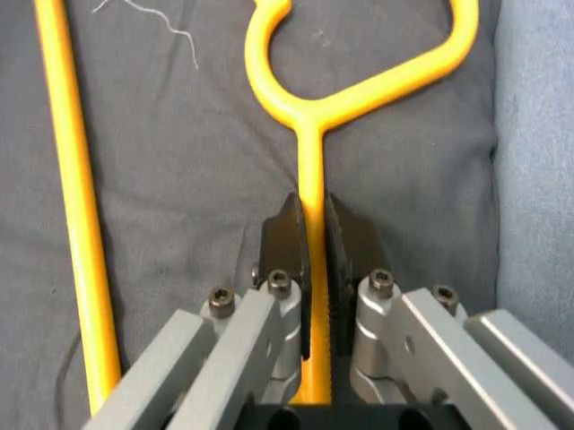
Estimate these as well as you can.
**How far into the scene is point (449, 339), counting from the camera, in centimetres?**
About 6.4 cm

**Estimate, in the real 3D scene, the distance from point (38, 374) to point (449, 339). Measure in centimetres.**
About 16.4 cm

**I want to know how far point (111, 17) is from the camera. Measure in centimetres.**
About 15.3 cm

